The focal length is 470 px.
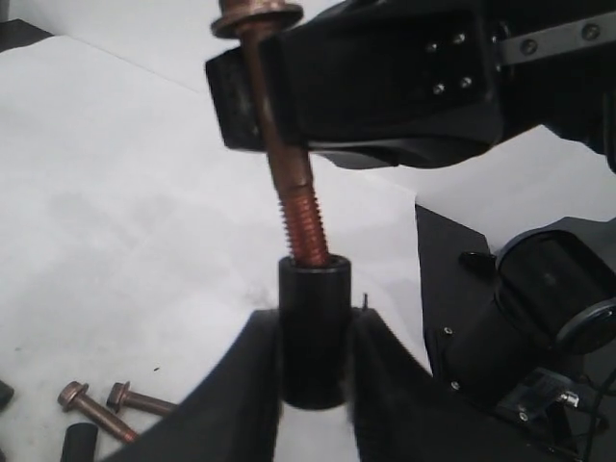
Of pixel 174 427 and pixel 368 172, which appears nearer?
pixel 174 427

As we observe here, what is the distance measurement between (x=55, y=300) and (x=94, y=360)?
0.198 feet

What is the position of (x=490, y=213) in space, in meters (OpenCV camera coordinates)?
(0.277, 0.004, 0.727)

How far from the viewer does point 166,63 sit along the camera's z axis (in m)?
0.697

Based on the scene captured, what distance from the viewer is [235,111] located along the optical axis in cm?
12.0

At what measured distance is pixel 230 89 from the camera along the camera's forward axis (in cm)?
11.9

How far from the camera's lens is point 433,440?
6.5 centimetres

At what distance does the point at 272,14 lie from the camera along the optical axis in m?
0.107

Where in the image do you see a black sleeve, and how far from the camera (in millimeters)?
(314,326), 106 millimeters

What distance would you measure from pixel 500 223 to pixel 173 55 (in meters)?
0.547

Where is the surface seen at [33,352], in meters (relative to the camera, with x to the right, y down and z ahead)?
(-0.184, 0.095, 0.321)

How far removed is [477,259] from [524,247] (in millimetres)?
279

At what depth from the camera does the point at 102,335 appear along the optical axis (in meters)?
0.351

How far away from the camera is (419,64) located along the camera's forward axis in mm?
113

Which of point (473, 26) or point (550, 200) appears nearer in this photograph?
point (473, 26)

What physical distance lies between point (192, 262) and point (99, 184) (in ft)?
0.433

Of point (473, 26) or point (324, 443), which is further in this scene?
point (324, 443)

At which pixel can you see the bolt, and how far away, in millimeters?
(284,164), 111 millimeters

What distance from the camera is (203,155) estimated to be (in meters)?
0.599
